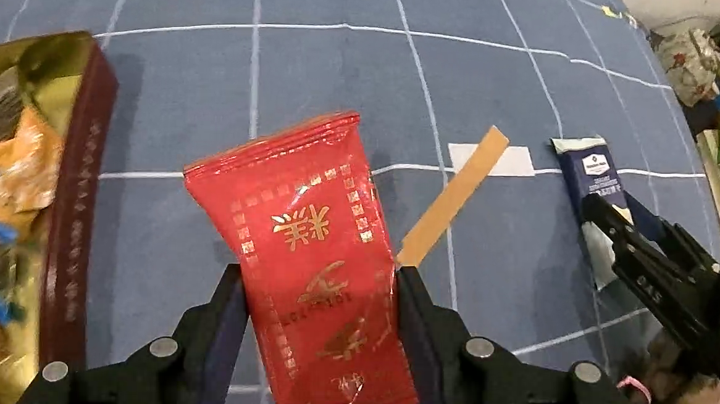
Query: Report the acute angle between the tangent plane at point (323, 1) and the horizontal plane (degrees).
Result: about 0 deg
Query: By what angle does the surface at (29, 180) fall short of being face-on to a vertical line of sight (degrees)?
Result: about 53 deg
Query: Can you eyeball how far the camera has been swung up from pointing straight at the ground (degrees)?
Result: about 23 deg
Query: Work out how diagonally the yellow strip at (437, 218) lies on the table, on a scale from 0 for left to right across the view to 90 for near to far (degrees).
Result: about 49 deg
